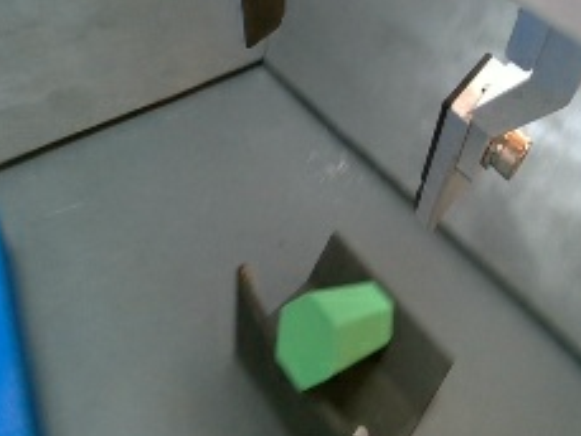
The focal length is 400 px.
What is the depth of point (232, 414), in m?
0.273
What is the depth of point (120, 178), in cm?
38.7
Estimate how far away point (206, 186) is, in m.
0.400
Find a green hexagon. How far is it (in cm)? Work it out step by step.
Location: (320, 333)
Opposite edges: (312, 292), (354, 364)
Apparent size = √((354 − 312)² + (364 − 292)²) = 83 px
Physical size ≈ 4.6 cm
Depth = focal length × physical size / apparent size = 400 × 4.6 / 83 = 22.2 cm
